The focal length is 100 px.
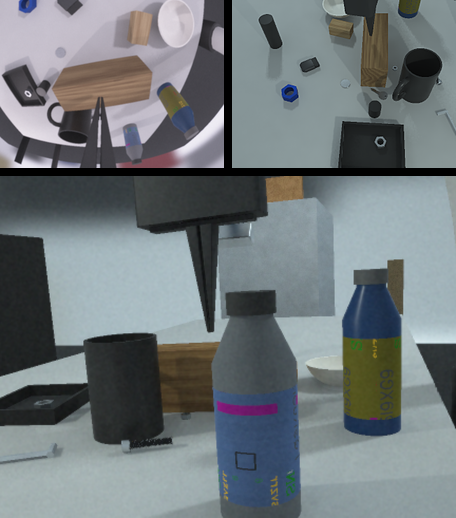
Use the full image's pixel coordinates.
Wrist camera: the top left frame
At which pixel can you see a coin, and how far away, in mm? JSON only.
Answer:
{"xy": [60, 52], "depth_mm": 175}

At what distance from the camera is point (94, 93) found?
0.500 feet

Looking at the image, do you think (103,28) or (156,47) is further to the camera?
(156,47)

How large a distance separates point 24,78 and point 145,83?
0.270 meters

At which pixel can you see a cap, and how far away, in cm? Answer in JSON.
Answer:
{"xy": [43, 88], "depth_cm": 18.8}

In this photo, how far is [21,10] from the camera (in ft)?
0.322

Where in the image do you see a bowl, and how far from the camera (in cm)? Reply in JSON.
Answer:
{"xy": [175, 23], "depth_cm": 16.1}

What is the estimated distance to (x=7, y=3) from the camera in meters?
0.085

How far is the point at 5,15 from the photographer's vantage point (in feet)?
0.324

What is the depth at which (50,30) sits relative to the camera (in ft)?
0.487

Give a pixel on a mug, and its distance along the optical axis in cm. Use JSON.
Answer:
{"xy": [72, 124], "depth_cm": 17.9}

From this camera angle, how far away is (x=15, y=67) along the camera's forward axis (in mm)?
175

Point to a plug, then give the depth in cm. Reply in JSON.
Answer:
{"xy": [69, 2], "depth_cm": 11.8}

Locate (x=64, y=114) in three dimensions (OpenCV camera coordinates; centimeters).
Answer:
(-10.0, 6.8, 20.3)

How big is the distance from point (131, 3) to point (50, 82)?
235mm

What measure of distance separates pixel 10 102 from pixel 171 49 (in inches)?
20.28

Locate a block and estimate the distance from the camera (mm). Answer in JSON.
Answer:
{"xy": [104, 83], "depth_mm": 143}

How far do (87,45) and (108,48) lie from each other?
0.039 metres

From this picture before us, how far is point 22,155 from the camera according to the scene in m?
1.069

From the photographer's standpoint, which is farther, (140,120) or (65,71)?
(140,120)

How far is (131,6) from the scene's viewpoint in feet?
0.470

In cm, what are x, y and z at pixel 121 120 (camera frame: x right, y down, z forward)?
(3.1, 11.9, 32.3)
